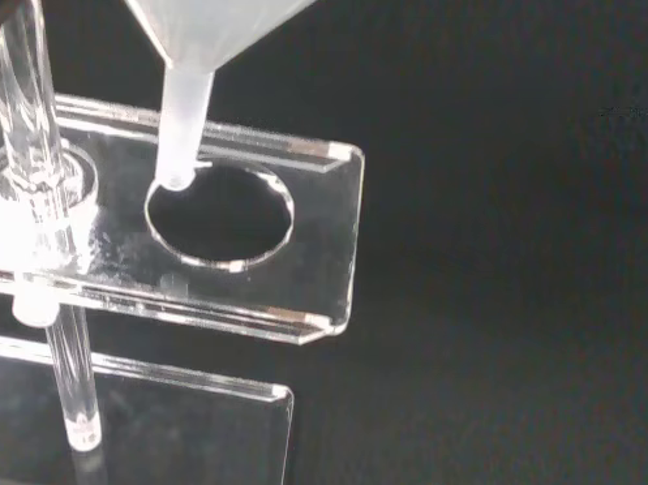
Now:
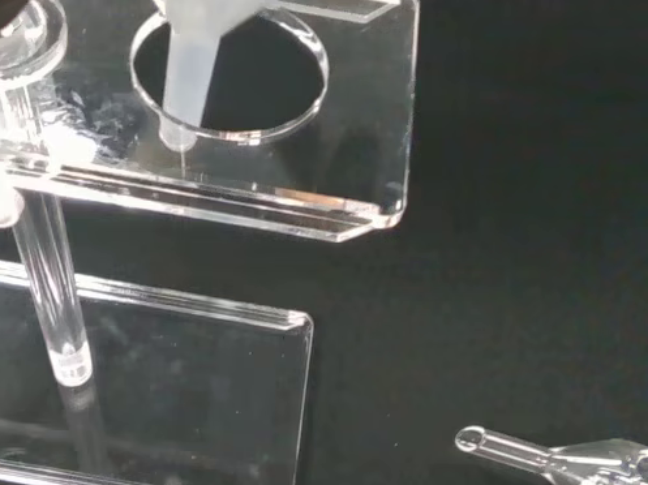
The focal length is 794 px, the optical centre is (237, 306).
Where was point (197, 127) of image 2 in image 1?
[195, 257]
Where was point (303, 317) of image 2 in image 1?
[285, 390]
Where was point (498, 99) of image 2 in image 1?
[456, 197]
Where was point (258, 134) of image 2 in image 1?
[241, 263]
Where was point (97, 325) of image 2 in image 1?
[106, 397]
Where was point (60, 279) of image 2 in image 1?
[79, 362]
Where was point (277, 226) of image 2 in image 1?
[253, 331]
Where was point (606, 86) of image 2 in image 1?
[552, 185]
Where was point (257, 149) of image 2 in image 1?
[240, 274]
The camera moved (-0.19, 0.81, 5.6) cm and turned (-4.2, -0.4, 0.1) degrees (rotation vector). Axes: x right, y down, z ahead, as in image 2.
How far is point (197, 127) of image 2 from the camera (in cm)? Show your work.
Match in image 1: (195, 257)
Lens distortion: small
With the camera's turn undone = (195, 257) rotated by (4.2, 0.4, -0.1) degrees = (200, 198)
Shift in y = 198 - 127 = 71 px
Pixels from centre = 198 - 306 = -108 px
Depth = (focal length · move down - pixels from centre · move ahead) / shift = (794 · 0.81 - (-108) · 5.6) / 71 = (643.14 - (-604.8)) / 71 = 1247.94 / 71 = 17.6 cm
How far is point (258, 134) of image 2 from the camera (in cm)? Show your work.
Match in image 1: (241, 263)
Lens distortion: small
With the camera's turn undone = (241, 263) rotated by (4.2, 0.4, -0.1) degrees = (246, 204)
Shift in y = 204 - 134 = 70 px
Pixels from centre = 204 - 306 = -102 px
Depth = (focal length · move down - pixels from centre · move ahead) / shift = (794 · 0.81 - (-102) · 5.6) / 70 = (643.14 - (-571.2)) / 70 = 1214.34 / 70 = 17.3 cm
